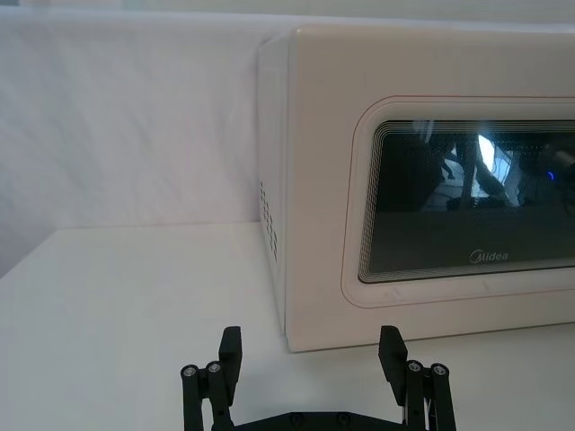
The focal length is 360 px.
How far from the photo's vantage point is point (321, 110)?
0.709 feet

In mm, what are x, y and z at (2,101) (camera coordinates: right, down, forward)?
(-373, -148, 457)

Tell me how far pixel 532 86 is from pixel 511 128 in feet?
0.095

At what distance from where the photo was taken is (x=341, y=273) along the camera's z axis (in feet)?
0.889

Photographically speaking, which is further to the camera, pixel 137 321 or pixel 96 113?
pixel 96 113

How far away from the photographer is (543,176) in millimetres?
272

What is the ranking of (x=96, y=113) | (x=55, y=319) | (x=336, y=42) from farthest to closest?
(x=96, y=113) → (x=55, y=319) → (x=336, y=42)

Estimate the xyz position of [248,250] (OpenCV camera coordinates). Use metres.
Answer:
(-0.058, 0.048, 0.487)

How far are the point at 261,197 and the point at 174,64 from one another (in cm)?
20.9

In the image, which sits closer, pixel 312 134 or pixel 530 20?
pixel 312 134

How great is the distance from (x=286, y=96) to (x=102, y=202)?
1.356 ft

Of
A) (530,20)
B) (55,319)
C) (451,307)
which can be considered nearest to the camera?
(451,307)

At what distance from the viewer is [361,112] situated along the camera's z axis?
0.722ft

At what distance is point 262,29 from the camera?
46.1 centimetres

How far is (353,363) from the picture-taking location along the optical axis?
308 millimetres

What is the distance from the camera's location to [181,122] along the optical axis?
498 millimetres

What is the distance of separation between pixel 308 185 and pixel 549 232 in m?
0.215

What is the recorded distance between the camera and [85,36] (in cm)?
44.0

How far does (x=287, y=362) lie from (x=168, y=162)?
342mm

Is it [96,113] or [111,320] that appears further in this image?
[96,113]

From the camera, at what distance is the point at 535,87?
0.231 metres

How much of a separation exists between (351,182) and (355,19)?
0.358 m

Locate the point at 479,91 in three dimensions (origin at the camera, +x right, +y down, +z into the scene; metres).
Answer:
(0.120, -0.080, 0.226)
